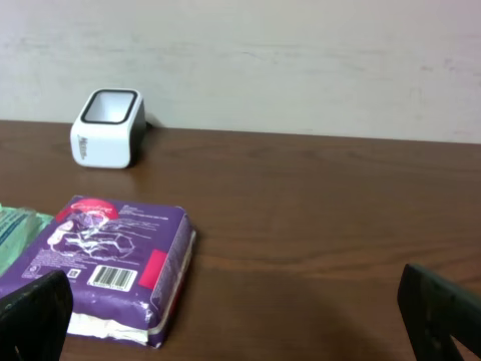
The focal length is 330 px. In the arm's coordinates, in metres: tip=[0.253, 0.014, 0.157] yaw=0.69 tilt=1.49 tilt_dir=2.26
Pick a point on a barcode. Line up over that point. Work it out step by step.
Barcode: at (110, 277)
Where the gripper would land: below the image
Error right in the image ≈ -0.087 m
Error up in the image ≈ 0.104 m
Image right, in the arm's axes = (cos(yaw), sin(yaw)) = (cos(0.69), sin(0.69)) = (0.771, 0.637)
Image up, in the arm's axes = (-sin(yaw), cos(yaw)) = (-0.637, 0.771)
Move = error right × image right + error up × image up = -0.087 × (0.771, 0.637) + 0.104 × (-0.637, 0.771) = (-0.133, 0.025) m
New position = tip + move = (0.253, 0.014) + (-0.133, 0.025) = (0.120, 0.039) m
Distance to move = √((-0.133)² + 0.025²) = 0.135 m
Already lined up (within 0.02 m)? 0.135 ≥ 0.02, so no
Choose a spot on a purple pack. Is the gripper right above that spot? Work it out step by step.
Purple pack: at (117, 244)
Where the gripper would land: below the image
Error right in the image ≈ -0.091 m
Error up in the image ≈ 0.138 m
Image right, in the arm's axes = (cos(yaw), sin(yaw)) = (cos(0.69), sin(0.69)) = (0.771, 0.637)
Image up, in the arm's axes = (-sin(yaw), cos(yaw)) = (-0.637, 0.771)
Move = error right × image right + error up × image up = -0.091 × (0.771, 0.637) + 0.138 × (-0.637, 0.771) = (-0.158, 0.048) m
New position = tip + move = (0.253, 0.014) + (-0.158, 0.048) = (0.095, 0.062) m
Distance to move = √((-0.158)² + 0.048²) = 0.165 m
Lined up (within 0.02 m)? 0.165 ≥ 0.02, so no
